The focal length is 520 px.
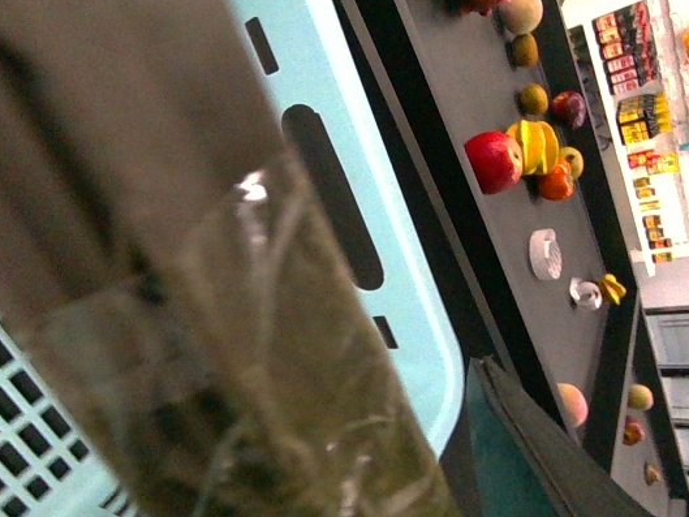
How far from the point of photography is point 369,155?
26.3 centimetres

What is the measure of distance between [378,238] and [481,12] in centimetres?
75.0

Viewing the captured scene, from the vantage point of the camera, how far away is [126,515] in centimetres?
29.4

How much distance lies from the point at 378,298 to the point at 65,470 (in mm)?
212

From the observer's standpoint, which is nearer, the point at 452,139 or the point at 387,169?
the point at 387,169

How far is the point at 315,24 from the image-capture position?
9.41 inches

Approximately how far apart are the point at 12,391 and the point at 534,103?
1022 millimetres

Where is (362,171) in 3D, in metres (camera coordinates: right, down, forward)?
(0.009, -0.044, 0.265)

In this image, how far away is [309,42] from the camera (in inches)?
9.52

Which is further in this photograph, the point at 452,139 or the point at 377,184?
the point at 452,139

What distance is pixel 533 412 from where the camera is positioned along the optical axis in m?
0.081

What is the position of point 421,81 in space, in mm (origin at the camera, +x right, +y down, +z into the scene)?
(93, -213, 626)

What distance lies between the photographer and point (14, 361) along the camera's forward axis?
29.6 centimetres

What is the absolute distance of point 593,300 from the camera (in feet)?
3.841

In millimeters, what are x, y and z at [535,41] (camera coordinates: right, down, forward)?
(429, -487, 1154)

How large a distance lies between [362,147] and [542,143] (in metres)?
0.797

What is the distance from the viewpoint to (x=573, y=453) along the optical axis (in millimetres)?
72

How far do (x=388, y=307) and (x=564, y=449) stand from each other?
0.231 m

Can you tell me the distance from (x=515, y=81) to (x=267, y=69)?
916 mm

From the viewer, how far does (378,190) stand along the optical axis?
26.8 cm
